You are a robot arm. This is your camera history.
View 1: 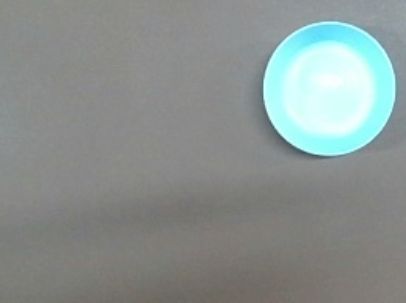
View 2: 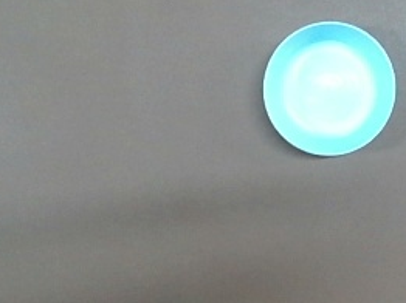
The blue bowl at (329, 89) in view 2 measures 12.6 cm across.
